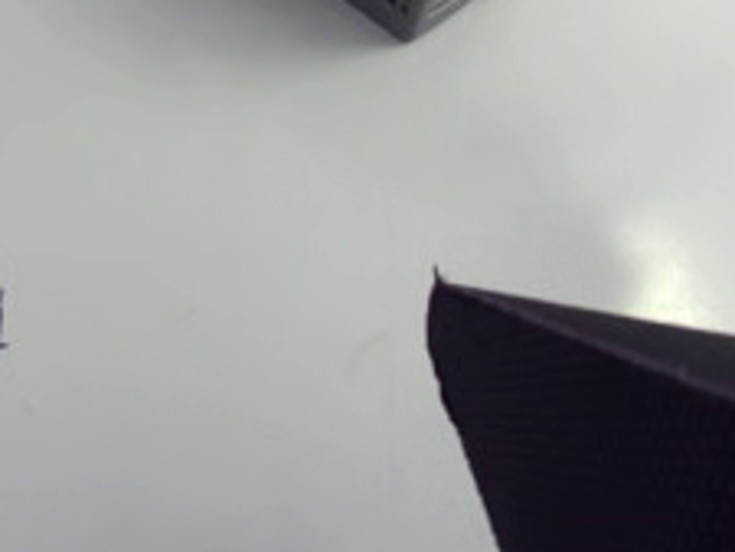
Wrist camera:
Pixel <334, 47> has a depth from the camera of 31.2 cm.
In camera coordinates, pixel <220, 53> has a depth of 30.0 cm.
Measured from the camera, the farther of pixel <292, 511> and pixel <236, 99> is pixel <236, 99>.
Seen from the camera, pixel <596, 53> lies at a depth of 33.9 cm.
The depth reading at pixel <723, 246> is 30.9 cm.
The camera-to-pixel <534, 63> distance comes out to 32.9 cm.
